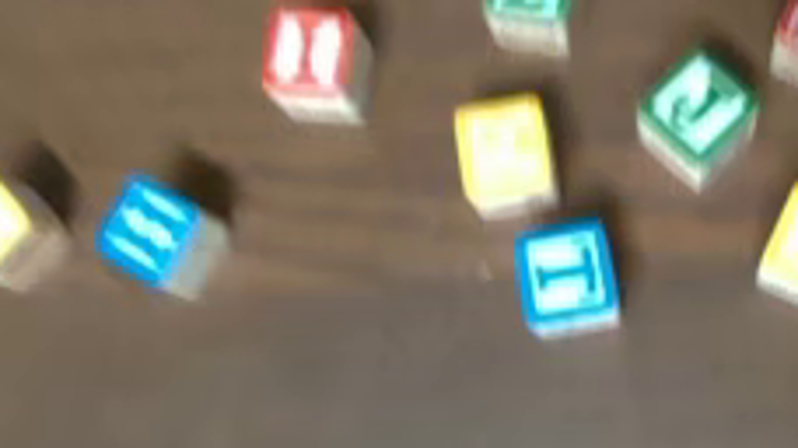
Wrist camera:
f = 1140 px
Query: Suppose someone mistakenly exchanged the positions of the blue cube seen at <568, 281> and the green-edged cube seen at <701, 106>. Would the green-edged cube seen at <701, 106> end up on the right or left of the blue cube seen at <568, 281> from this camera's view?
Result: Left.
Query: Would lifting the green-edged cube seen at <701, 106> straight up in the picture leave it on the left side of the image?
Result: No.
